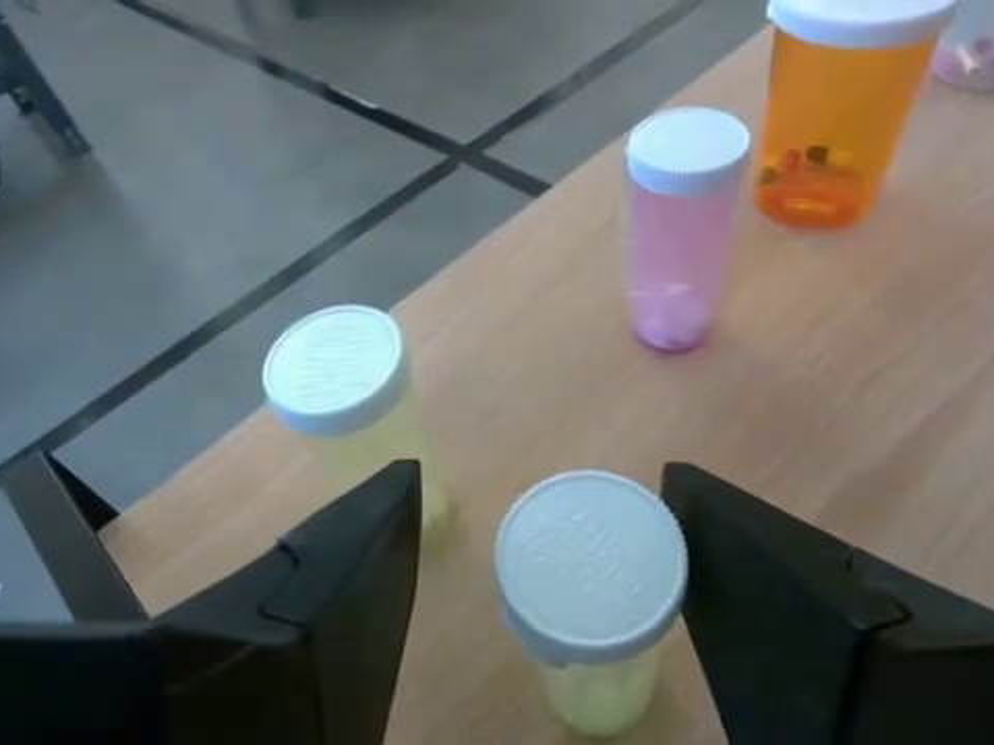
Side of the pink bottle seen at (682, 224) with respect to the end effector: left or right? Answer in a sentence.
For alignment with the pink bottle seen at (682, 224), the direction of travel is right.
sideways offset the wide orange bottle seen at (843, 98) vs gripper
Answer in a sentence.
The sideways correction needed to align the end effector with the wide orange bottle seen at (843, 98) is 8.6 centimeters to the right.
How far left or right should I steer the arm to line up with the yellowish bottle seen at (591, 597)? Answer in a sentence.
Centering the tool tip on the yellowish bottle seen at (591, 597) calls for a sideways translation of 0.2 centimeters to the right.
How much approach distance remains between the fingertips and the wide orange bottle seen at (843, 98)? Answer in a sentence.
Depth-wise, along the approach, the wide orange bottle seen at (843, 98) lies in front of the fingers by 10.1 centimeters.
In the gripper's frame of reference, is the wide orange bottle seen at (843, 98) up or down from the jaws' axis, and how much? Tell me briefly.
Move 6.5 centimeters up.
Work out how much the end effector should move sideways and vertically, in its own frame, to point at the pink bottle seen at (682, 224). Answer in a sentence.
Move the gripper 3.4 centimeters to the right and 3.6 centimeters up.
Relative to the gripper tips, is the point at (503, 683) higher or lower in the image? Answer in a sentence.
The point at (503, 683) is lower in the image.
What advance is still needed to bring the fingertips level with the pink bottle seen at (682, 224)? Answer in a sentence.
The along-axis distance from the fingertips to the pink bottle seen at (682, 224) works out to 6.3 centimeters.
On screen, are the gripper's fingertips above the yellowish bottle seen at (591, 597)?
Yes.
